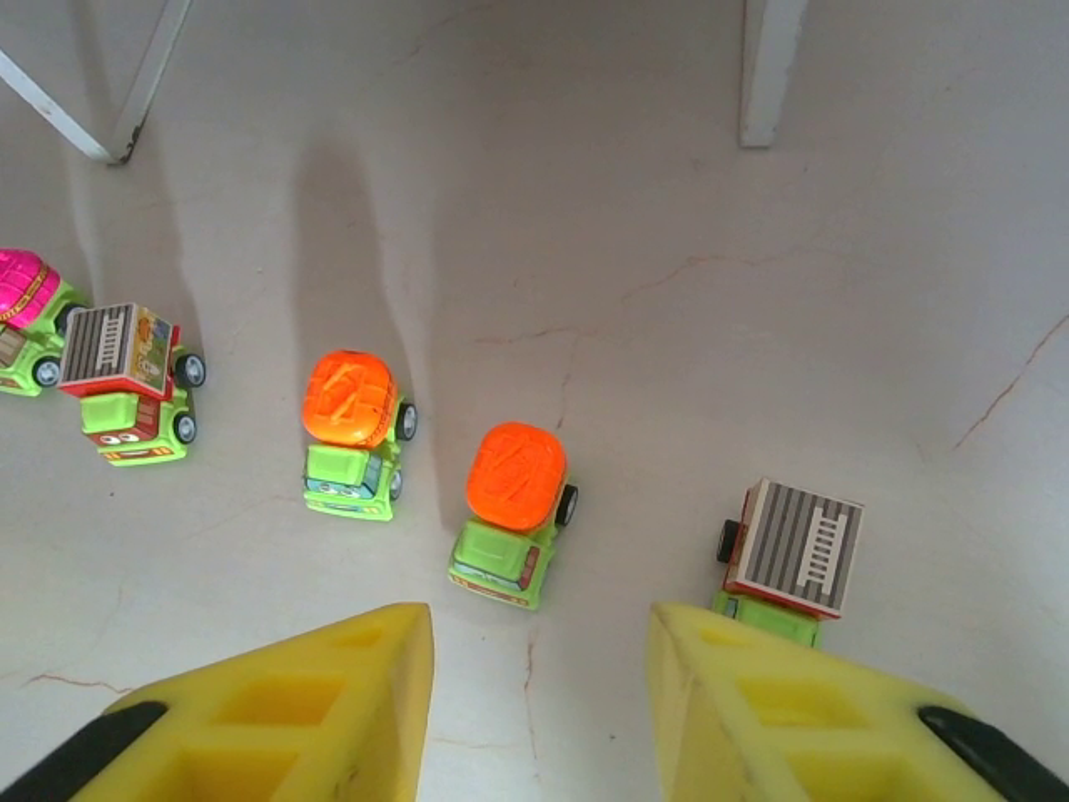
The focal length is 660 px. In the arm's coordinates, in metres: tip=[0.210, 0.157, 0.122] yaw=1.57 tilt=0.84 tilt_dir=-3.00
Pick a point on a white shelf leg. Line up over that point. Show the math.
White shelf leg: at (762, 92)
Spot straight below the gripper: (595, 644)
Offset right in the picture ≈ 0.063 m
Offset up in the picture ≈ 0.175 m
Picture right, in the arm's axes = (cos(yaw), sin(yaw)) = (cos(1.57), sin(1.57)) = (0.001, 1.000)
Picture up, in the arm's axes = (-sin(yaw), cos(yaw)) = (-1.000, 0.001)
Move = offset right * picture right + offset up * picture up = 0.063 * (0.001, 1.000) + 0.175 * (-1.000, 0.001) = (-0.175, 0.063) m
New position = tip + move = (0.210, 0.157) + (-0.175, 0.063) = (0.035, 0.220) m
Length of the move = sqrt((-0.175)^2 + 0.063^2) = 0.186 m
Lined up already (within 0.02 m)? 0.186 >= 0.02, so no
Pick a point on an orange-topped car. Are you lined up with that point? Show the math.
Orange-topped car: at (521, 497)
Spot straight below the gripper: (595, 644)
Offset right in the picture ≈ -0.017 m
Offset up in the picture ≈ 0.038 m
Picture right, in the arm's axes = (cos(yaw), sin(yaw)) = (cos(1.57), sin(1.57)) = (0.001, 1.000)
Picture up, in the arm's axes = (-sin(yaw), cos(yaw)) = (-1.000, 0.001)
Move = offset right * picture right + offset up * picture up = -0.017 * (0.001, 1.000) + 0.038 * (-1.000, 0.001) = (-0.038, -0.017) m
New position = tip + move = (0.210, 0.157) + (-0.038, -0.017) = (0.172, 0.140) m
Length of the move = sqrt((-0.038)^2 + (-0.017)^2) = 0.042 m
Lined up (within 0.02 m)? 0.042 >= 0.02, so no
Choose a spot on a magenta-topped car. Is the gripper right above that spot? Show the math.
Magenta-topped car: at (39, 301)
Spot straight below the gripper: (595, 644)
Offset right in the picture ≈ -0.208 m
Offset up in the picture ≈ 0.121 m
Picture right, in the arm's axes = (cos(yaw), sin(yaw)) = (cos(1.57), sin(1.57)) = (0.001, 1.000)
Picture up, in the arm's axes = (-sin(yaw), cos(yaw)) = (-1.000, 0.001)
Move = offset right * picture right + offset up * picture up = -0.208 * (0.001, 1.000) + 0.121 * (-1.000, 0.001) = (-0.121, -0.208) m
New position = tip + move = (0.210, 0.157) + (-0.121, -0.208) = (0.089, -0.051) m
Length of the move = sqrt((-0.121)^2 + (-0.208)^2) = 0.241 m
Lined up (within 0.02 m)? 0.241 >= 0.02, so no
